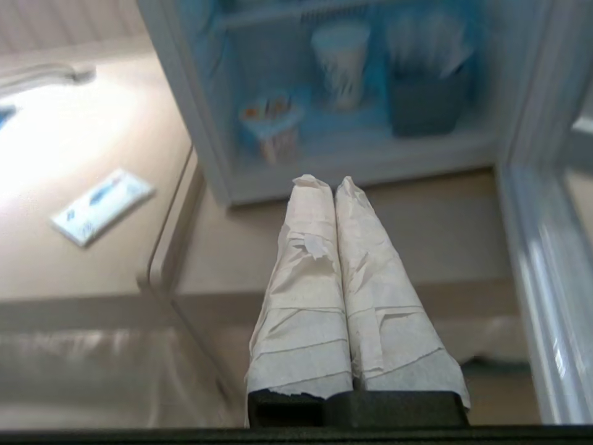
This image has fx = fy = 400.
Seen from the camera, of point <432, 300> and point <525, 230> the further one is point <432, 300>.
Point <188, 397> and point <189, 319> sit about thirty-nine centimetres from each other.
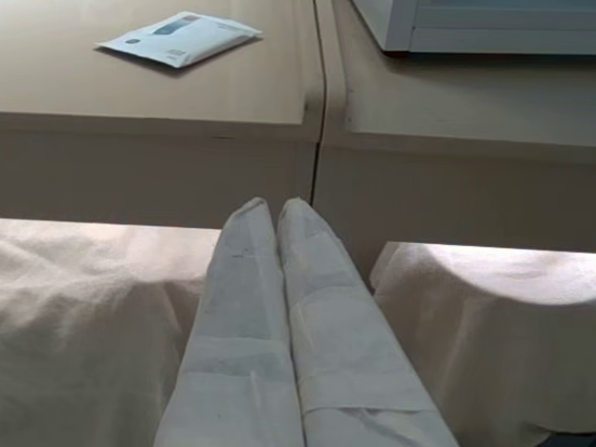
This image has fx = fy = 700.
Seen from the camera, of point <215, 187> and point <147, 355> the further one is point <147, 355>.
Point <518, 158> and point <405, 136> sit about nine centimetres from each other.
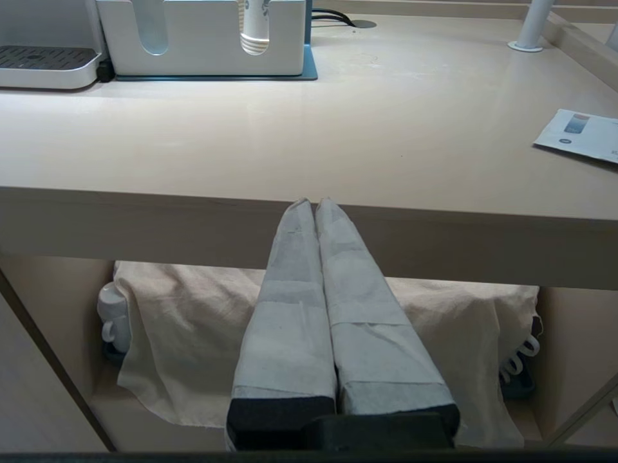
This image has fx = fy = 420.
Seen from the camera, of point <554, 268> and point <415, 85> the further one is point <415, 85>.
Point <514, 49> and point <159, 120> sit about sixty-two centimetres from each other.
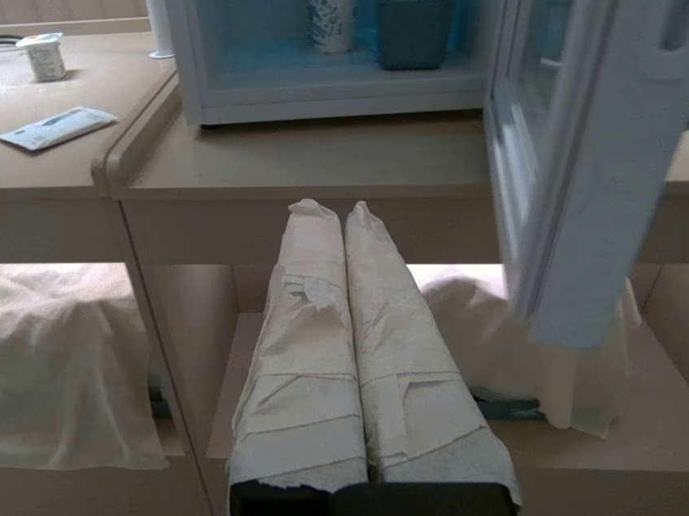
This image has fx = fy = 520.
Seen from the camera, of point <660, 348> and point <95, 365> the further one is point <660, 348>.
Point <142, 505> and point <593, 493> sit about seventy-six centimetres from each other.
